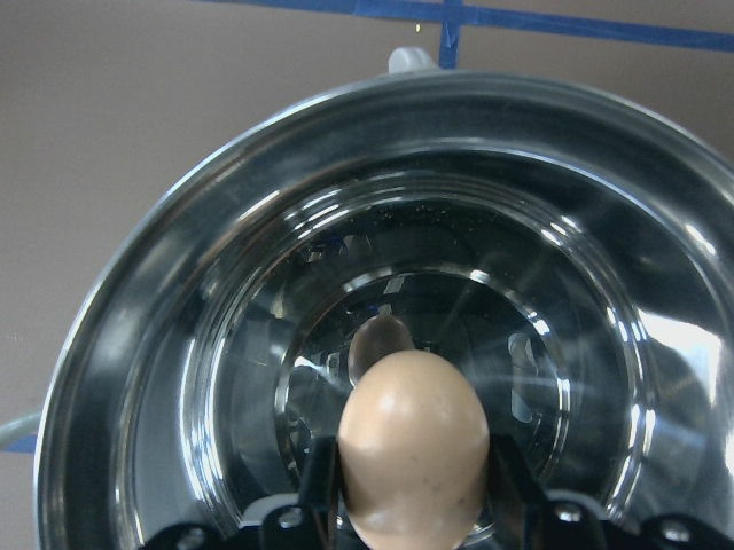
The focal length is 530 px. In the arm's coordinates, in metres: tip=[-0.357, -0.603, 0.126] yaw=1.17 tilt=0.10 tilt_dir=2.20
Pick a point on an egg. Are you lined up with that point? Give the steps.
Egg: pixel (414, 430)
Where the gripper would land: (411, 467)
Offset right in the picture ≈ 0.000 m
Offset up in the picture ≈ 0.013 m
Picture right, in the arm's axes = (cos(yaw), sin(yaw)) = (cos(1.17), sin(1.17)) = (0.390, 0.921)
Picture up, in the arm's axes = (-sin(yaw), cos(yaw)) = (-0.921, 0.390)
Move = offset right × picture right + offset up × picture up = 0.000 × (0.390, 0.921) + 0.013 × (-0.921, 0.390) = (-0.012, 0.005) m
Target = tip + move = (-0.357, -0.603) + (-0.012, 0.005) = (-0.369, -0.598) m
Distance to move = √((-0.012)² + 0.005²) = 0.013 m
Lined up (within 0.02 m)? 0.013 < 0.02, so yes
